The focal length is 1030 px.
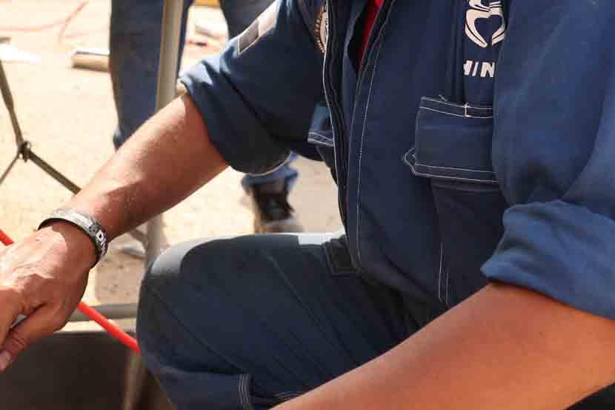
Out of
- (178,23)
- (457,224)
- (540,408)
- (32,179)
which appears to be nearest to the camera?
(540,408)

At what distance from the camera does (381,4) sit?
1.11 meters

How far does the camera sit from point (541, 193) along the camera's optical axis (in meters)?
0.85

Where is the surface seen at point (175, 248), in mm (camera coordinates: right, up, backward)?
(-201, -66, -1566)

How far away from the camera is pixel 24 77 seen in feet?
15.7

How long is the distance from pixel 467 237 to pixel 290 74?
0.55 m

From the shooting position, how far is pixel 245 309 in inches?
57.2

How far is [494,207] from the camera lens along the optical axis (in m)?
1.00

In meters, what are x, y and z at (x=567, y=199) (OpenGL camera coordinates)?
(0.20, 0.01, -0.83)

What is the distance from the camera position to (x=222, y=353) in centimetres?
144

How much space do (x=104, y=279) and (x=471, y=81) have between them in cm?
182

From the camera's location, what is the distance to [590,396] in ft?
3.41

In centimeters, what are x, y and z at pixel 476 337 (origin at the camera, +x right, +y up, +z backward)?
(13, -10, -85)

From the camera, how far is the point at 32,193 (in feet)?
10.4

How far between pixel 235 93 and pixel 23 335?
48cm

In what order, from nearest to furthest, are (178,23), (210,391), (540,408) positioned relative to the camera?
(540,408) < (210,391) < (178,23)

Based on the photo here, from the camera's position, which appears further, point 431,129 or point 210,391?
point 210,391

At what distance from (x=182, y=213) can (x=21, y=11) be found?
14.1ft

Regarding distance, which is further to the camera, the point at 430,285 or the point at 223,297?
the point at 223,297

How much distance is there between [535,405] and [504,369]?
0.04m

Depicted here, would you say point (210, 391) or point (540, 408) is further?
point (210, 391)

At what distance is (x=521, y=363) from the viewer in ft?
2.74

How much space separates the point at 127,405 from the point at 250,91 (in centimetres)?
63
